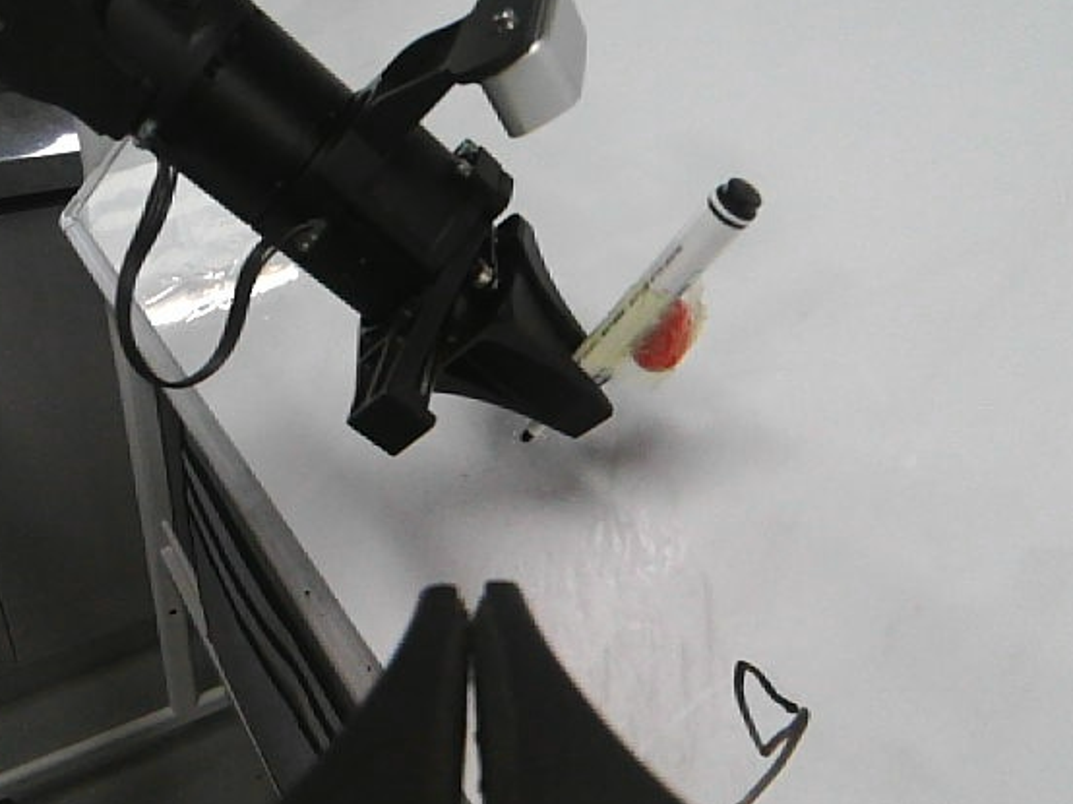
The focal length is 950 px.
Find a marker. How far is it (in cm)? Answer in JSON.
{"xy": [709, 233], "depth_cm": 29.7}
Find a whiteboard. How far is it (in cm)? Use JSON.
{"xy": [839, 504], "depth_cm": 35.0}
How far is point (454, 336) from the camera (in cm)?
31.3
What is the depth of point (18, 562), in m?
1.240
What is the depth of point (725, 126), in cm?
44.3
